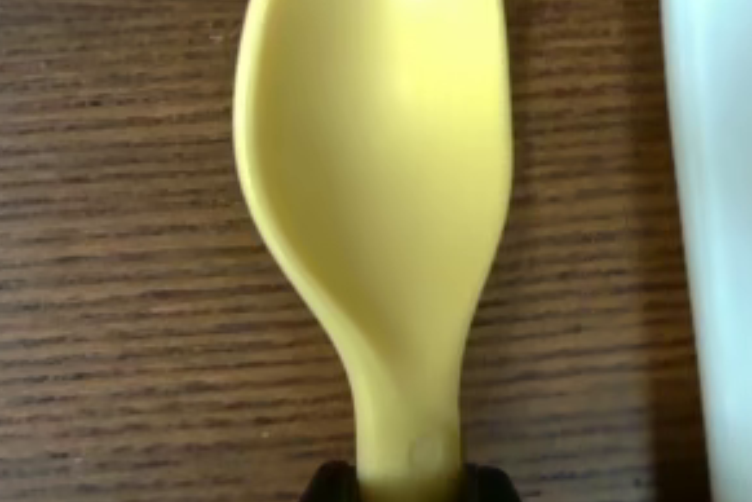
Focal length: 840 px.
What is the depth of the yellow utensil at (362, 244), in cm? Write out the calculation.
Physical span ≈ 2.5 cm
Opposite edges: (267, 244), (497, 244)
Span in pixels = 497 - 267 = 230 px
Depth = focal length * physical span / span in pixels = 840 * 2.5 / 230 = 9.1 cm
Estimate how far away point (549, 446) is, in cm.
10.3
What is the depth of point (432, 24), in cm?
9.2
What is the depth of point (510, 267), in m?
0.103
